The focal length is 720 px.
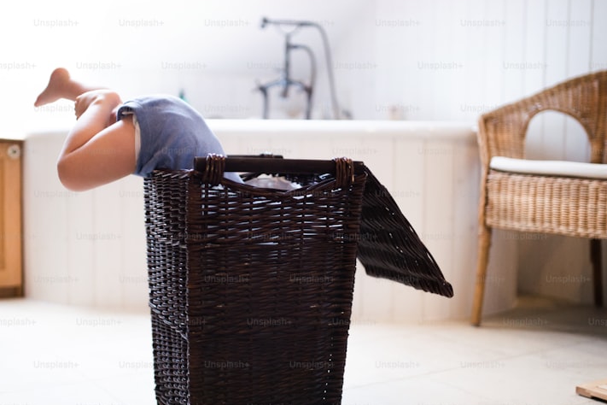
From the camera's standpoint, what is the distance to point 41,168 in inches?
115

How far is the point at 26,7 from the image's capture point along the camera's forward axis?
351 centimetres

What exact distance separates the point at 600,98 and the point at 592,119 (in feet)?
0.27

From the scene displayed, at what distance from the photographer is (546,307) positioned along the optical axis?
2966 millimetres

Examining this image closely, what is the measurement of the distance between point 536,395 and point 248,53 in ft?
9.00

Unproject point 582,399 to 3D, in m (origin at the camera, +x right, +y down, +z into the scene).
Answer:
(0.70, 0.49, 1.83)

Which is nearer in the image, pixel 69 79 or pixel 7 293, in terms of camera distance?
pixel 69 79

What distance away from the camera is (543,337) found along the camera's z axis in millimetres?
2453

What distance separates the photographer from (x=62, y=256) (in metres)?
2.86

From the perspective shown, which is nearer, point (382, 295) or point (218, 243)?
point (218, 243)

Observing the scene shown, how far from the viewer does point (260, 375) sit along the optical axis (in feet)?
4.66

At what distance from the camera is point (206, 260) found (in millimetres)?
1331

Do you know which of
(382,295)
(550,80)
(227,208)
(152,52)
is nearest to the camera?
(227,208)

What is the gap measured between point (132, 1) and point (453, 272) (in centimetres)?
210

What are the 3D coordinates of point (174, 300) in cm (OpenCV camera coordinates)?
(-26, 20, 144)

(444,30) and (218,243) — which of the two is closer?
(218,243)

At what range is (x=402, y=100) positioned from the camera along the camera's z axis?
3.88 metres

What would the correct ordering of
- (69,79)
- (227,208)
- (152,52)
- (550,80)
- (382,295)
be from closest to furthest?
(227,208) < (69,79) < (382,295) < (550,80) < (152,52)

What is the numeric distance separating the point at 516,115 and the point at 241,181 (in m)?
1.64

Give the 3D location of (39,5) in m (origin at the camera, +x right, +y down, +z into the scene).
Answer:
(-1.31, -0.98, 3.53)

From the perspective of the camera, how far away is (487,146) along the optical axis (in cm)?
257

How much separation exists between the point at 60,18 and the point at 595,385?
9.76 ft

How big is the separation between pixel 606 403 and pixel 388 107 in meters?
2.35
